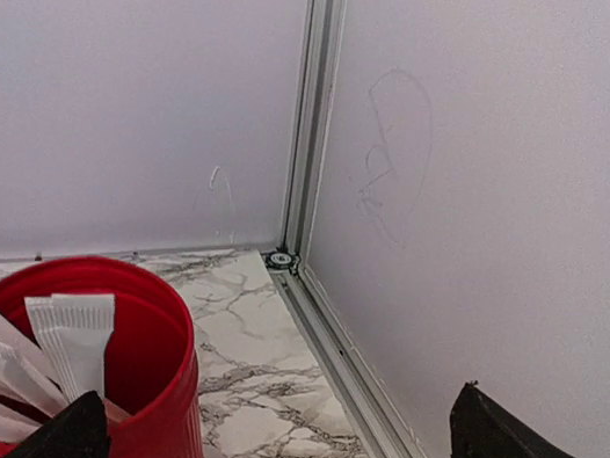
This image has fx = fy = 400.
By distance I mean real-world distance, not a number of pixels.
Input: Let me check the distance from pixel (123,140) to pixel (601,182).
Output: Approx. 0.448 metres
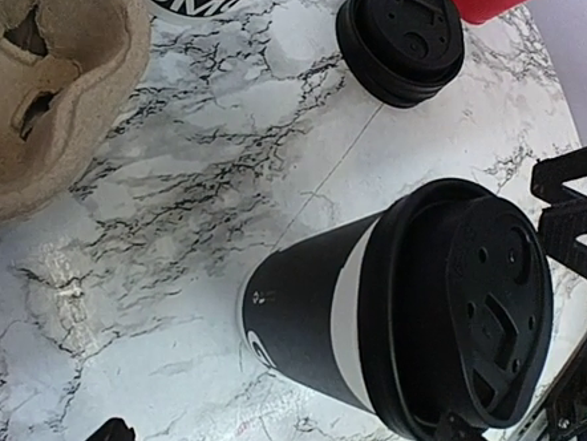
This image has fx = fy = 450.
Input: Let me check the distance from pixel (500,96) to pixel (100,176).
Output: Approx. 0.354 metres
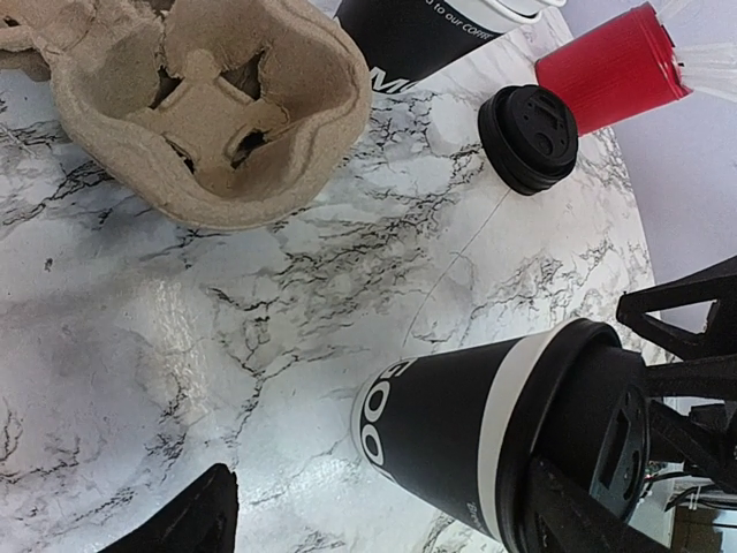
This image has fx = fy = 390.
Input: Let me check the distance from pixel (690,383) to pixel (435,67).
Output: Approx. 0.195 metres
